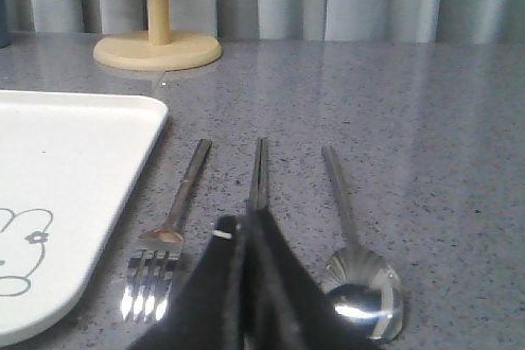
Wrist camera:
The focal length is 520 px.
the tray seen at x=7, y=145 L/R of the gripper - Left
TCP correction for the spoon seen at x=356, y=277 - 5 centimetres right, then 9 centimetres down
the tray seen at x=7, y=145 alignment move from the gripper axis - 17 centimetres left, then 9 centimetres down
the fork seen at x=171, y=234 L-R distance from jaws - 4 centimetres left
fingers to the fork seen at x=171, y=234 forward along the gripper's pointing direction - 14 centimetres
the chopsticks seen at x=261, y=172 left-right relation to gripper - Right
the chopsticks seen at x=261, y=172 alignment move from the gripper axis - 1 centimetre right, then 9 centimetres down
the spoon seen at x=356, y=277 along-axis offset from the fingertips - 11 centimetres
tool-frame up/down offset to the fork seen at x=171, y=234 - 9 centimetres down
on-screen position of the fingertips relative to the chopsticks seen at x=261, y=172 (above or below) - Below
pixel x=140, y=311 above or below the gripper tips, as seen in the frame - Below
